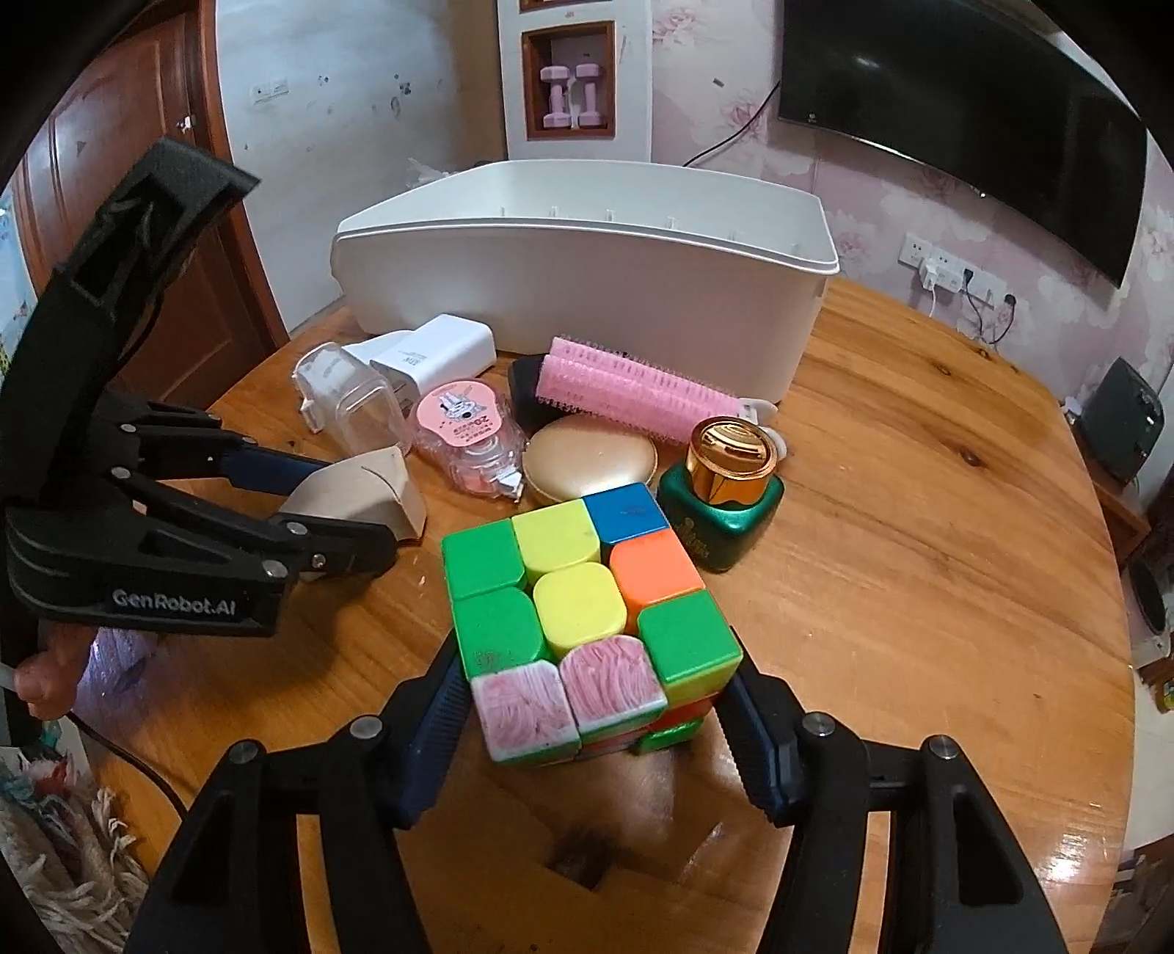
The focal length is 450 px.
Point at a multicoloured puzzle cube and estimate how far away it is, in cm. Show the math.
Pixel: (593, 637)
Edges: (464, 665), (712, 598)
Apparent span = √((712 − 464)² + (665 − 598)²) = 257 px
Actual span ≈ 5.4 cm
Distance = focal length × actual span ÷ apparent span = 450 × 5.4 ÷ 257 = 9.5 cm
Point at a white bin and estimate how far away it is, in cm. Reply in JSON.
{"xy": [698, 273], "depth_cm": 16.7}
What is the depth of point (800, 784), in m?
0.06
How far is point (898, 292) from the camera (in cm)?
94.3
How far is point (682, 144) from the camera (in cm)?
92.0
